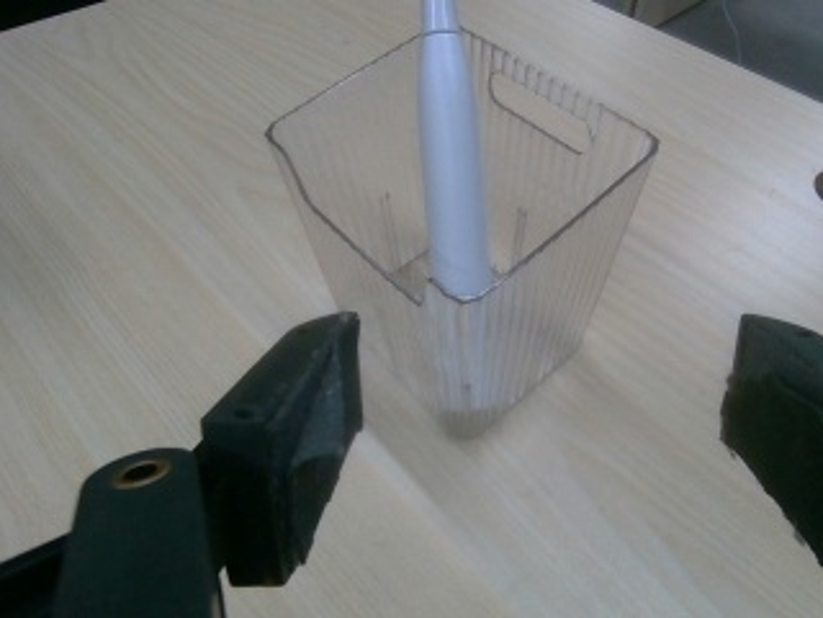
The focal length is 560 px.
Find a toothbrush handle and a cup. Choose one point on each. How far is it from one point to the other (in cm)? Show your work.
Toothbrush handle: at (451, 153), depth ≈ 21.2 cm
Cup: at (554, 245), depth ≈ 16.9 cm
Gap across the image ≈ 5.3 cm
Depth gap = 21.2 − 16.9 = 4.3 cm
Distance = √(gap across the image² + depth gap²) = √(5.3² + 4.3²) = 6.8 cm
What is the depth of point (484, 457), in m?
0.240
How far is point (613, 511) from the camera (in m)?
0.228
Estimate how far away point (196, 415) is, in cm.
24.6
